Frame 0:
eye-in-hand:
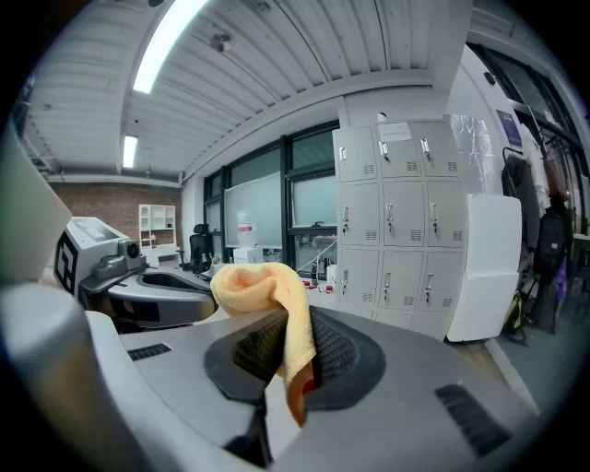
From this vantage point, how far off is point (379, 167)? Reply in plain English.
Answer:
About 0.87 m.
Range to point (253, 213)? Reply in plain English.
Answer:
Estimated at 2.75 m.
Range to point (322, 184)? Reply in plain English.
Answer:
Roughly 2.01 m.
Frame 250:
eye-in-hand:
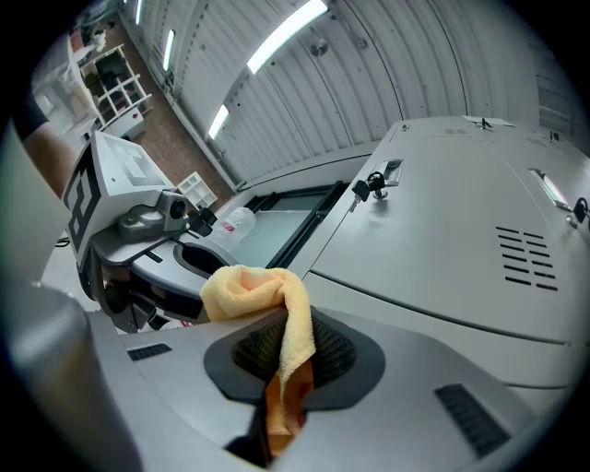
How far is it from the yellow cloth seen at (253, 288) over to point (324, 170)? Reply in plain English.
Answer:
2.46 m or so.
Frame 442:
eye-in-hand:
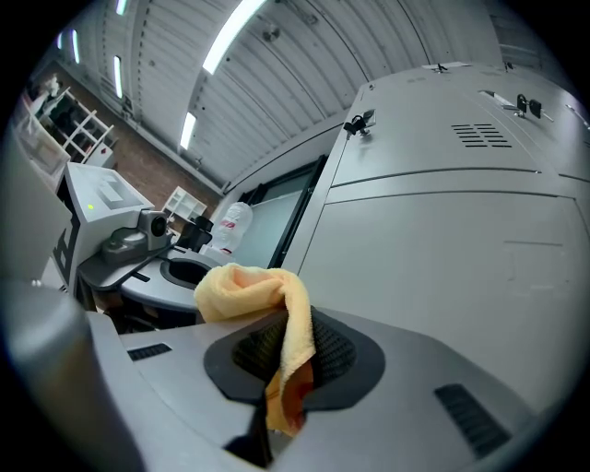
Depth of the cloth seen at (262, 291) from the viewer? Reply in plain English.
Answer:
Depth: 0.10 m.
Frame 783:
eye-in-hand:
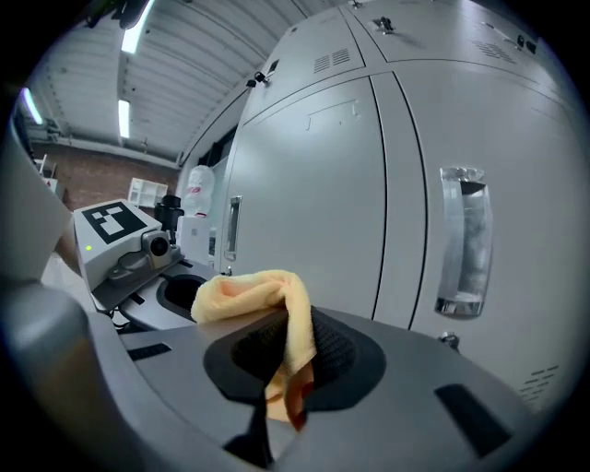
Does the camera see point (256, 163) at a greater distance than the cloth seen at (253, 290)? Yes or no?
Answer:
yes
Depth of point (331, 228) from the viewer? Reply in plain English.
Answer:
Maybe 0.13 m.
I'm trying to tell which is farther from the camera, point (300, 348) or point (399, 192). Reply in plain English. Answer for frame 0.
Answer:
The farther one is point (399, 192).
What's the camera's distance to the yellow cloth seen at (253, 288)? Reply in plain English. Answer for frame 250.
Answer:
I'd estimate 0.10 m.
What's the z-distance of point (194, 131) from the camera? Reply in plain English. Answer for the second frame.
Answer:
3.28 m.
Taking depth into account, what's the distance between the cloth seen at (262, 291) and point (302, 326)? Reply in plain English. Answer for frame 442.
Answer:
0.04 m or so.
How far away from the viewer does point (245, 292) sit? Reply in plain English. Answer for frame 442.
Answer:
The depth is 0.09 m.
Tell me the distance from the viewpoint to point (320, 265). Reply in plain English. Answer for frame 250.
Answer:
0.15 m, roughly.
